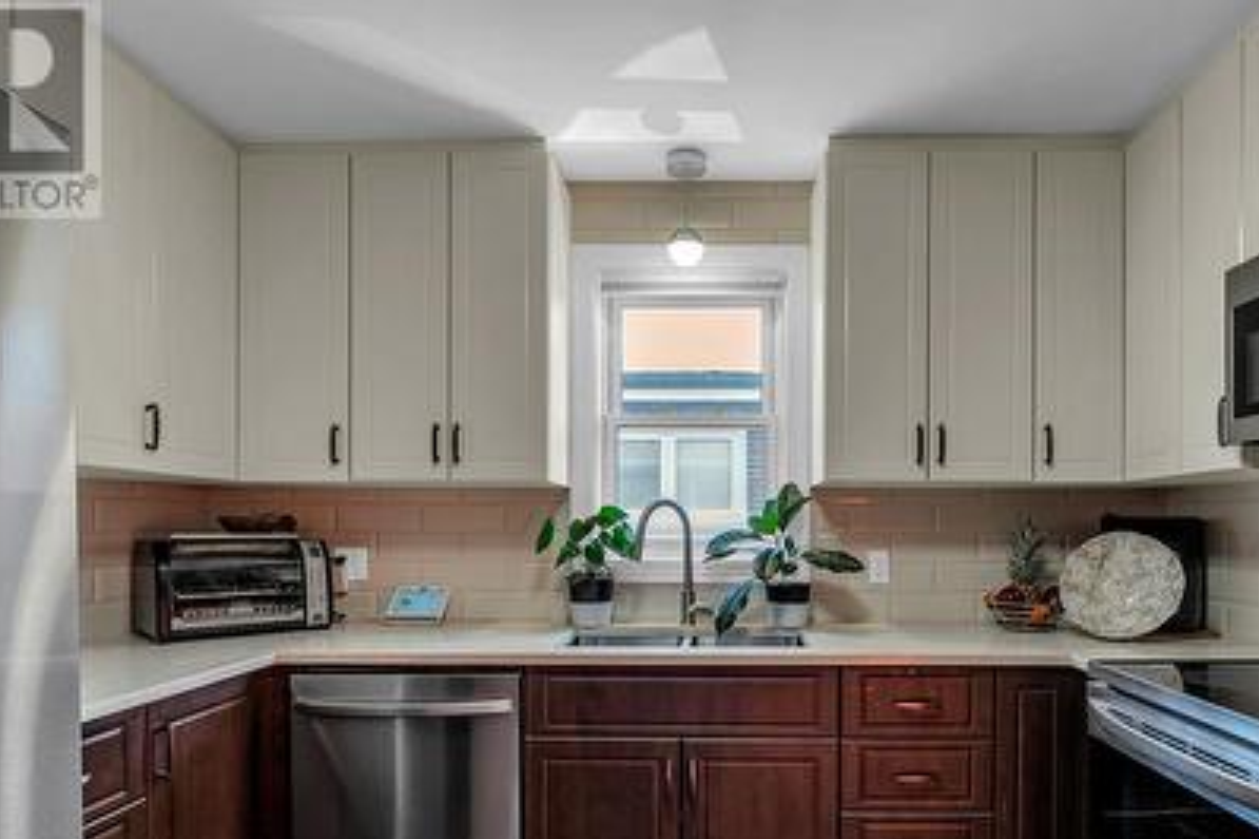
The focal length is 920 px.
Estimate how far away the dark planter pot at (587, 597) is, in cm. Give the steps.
Edge pixels: (590, 573), (590, 628)
Actual size: about 17.3 cm
Apparent size = 628 - 573 = 55 px
Distance from the camera = focal length * actual size / apparent size = 920 * 17.3 / 55 = 289.4 cm
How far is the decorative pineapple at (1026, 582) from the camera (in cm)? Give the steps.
Edge pixels: (1026, 521), (1025, 630)
Actual size: about 33.6 cm
Apparent size = sqrt((1026 - 1025)^2 + (630 - 521)^2) = 109 px
Distance from the camera = focal length * actual size / apparent size = 920 * 33.6 / 109 = 283.6 cm
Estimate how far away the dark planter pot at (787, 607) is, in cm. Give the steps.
Edge pixels: (787, 579), (787, 629)
Actual size: about 15.5 cm
Apparent size = 629 - 579 = 50 px
Distance from the camera = focal length * actual size / apparent size = 920 * 15.5 / 50 = 285.2 cm
